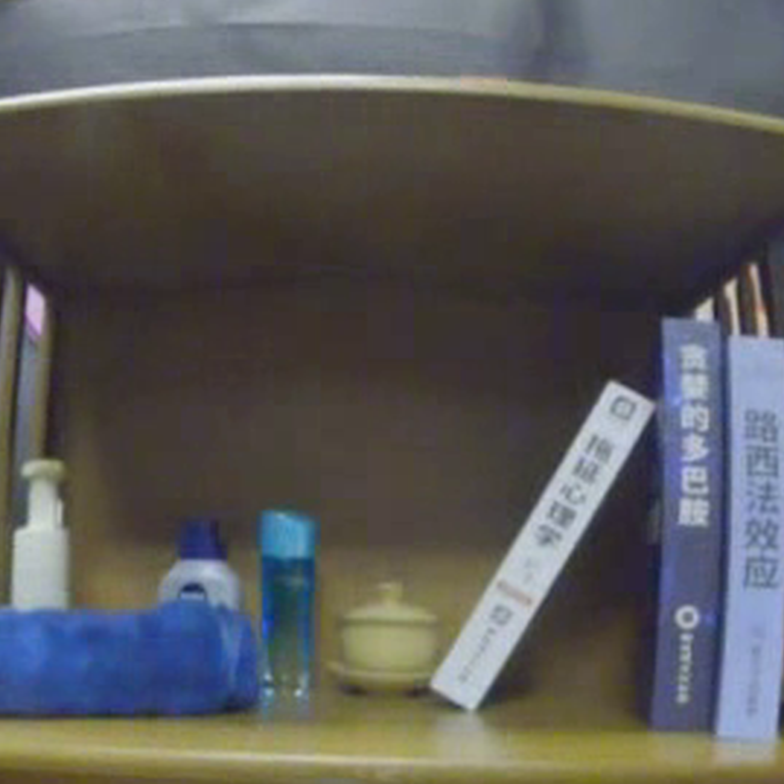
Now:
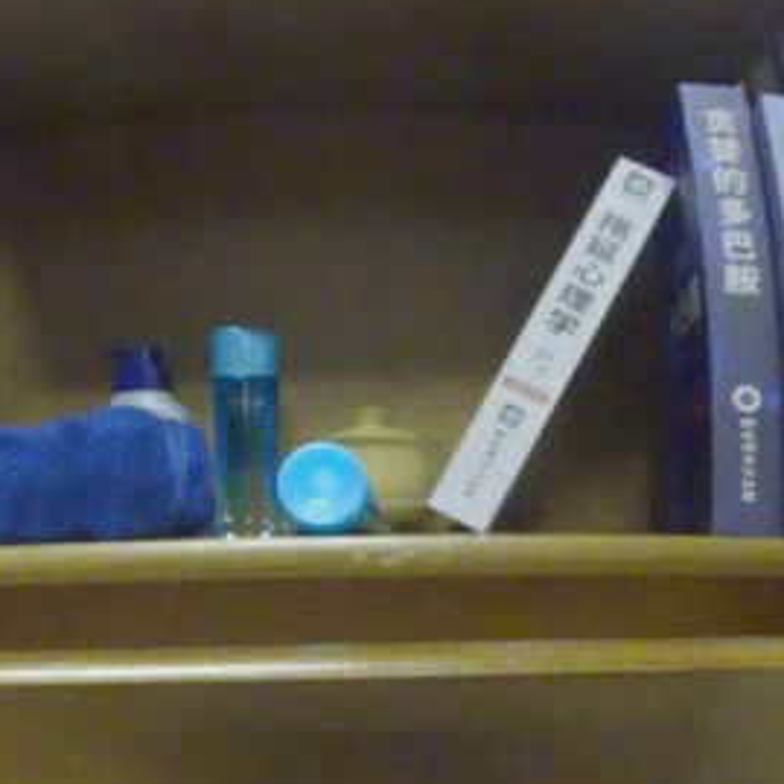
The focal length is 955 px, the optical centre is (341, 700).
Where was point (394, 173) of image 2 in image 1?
[426, 358]
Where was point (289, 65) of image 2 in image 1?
[338, 261]
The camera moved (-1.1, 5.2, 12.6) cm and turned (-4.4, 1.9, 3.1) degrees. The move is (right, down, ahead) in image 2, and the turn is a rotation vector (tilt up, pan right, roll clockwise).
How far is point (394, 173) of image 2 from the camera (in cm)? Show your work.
Match in image 1: (426, 358)
Lens distortion: too large to triangulate
Depth by eye: about 58.9 cm
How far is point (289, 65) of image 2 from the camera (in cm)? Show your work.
Match in image 1: (338, 261)
Lens distortion: too large to triangulate
Depth by eye: about 49.8 cm
